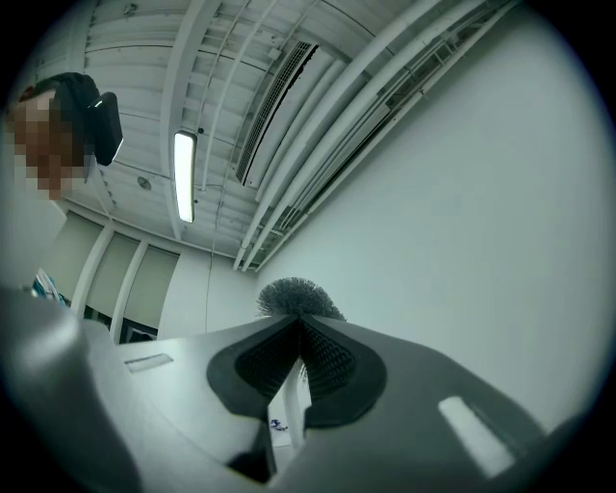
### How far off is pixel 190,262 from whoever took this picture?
222 centimetres

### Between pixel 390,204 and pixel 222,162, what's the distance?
162 centimetres

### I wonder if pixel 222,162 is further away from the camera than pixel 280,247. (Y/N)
N

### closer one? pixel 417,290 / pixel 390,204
pixel 417,290

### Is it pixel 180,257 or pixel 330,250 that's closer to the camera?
pixel 330,250

